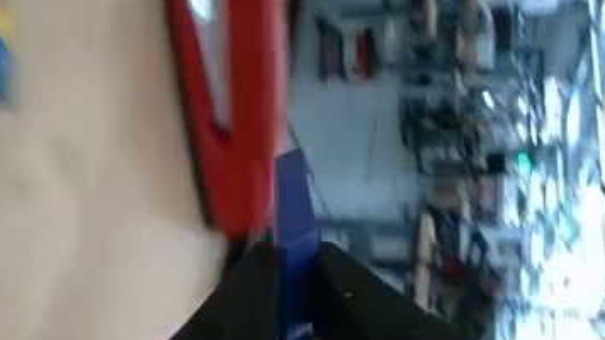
Prompt: At what distance from the camera does the spot at [162, 102] appear? Answer in a sentence.
Response: From the viewpoint of this photo, the spot at [162, 102] is 0.311 meters away.

Prompt: At what distance from the camera does the spot at [396, 7] appear? Answer in a sentence.
Response: From the viewpoint of this photo, the spot at [396, 7] is 3.432 meters away.

Prompt: At what distance from the camera does the spot at [141, 189] appear? Answer in a sentence.
Response: From the viewpoint of this photo, the spot at [141, 189] is 0.294 meters away.

Prompt: At what distance from the camera does the spot at [420, 162] appear? Answer in a sentence.
Response: From the viewpoint of this photo, the spot at [420, 162] is 3.997 meters away.

Prompt: At what distance from the camera does the spot at [12, 320] appear? Answer in a sentence.
Response: From the viewpoint of this photo, the spot at [12, 320] is 0.208 meters away.

Prompt: At what distance from the camera does the spot at [141, 255] appear? Answer in a sentence.
Response: From the viewpoint of this photo, the spot at [141, 255] is 0.296 meters away.

Prompt: Tell me how far it is between the spot at [162, 102] and the spot at [12, 320]. Answer in a sentence.
Response: distance from the spot at [162, 102] to the spot at [12, 320] is roughly 0.147 meters

